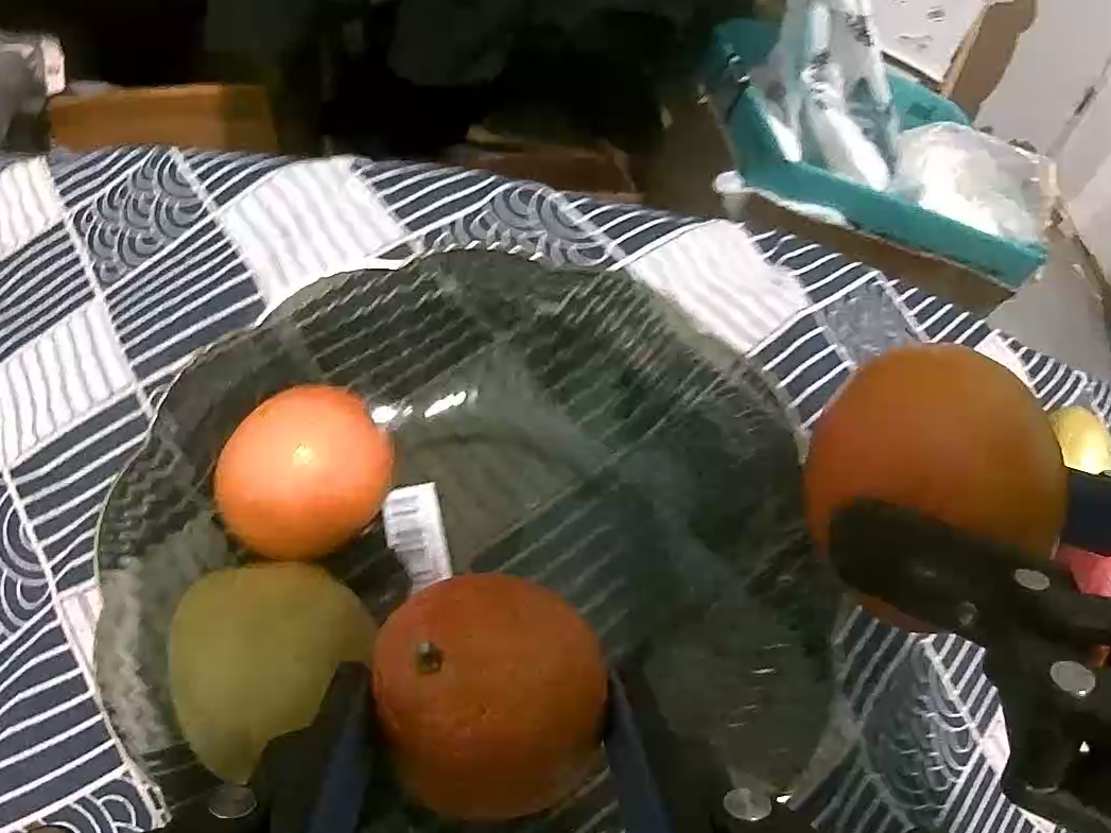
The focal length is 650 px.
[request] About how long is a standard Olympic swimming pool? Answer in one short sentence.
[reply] A standard Olympic swimming pool is 50 metres long.
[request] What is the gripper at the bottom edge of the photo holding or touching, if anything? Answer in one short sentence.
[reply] It has a round orange fruit between its two fingers.
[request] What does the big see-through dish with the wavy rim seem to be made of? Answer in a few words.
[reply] Glass or clear plastic
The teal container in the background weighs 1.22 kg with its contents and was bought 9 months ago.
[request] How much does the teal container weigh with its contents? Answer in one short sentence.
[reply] The teal container weighs 1.22 kg with its contents.
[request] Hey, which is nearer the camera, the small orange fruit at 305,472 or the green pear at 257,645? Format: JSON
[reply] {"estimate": "green pear"}
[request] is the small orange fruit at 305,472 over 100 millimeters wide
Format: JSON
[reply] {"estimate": false}
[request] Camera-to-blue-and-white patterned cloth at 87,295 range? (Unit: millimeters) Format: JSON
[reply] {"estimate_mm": 271}
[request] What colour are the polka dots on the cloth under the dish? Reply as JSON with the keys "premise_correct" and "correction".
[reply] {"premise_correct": false, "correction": "The cloth has no polka dots; it has a patchwork of stripes and curved wave patterns in dark blue and white."}
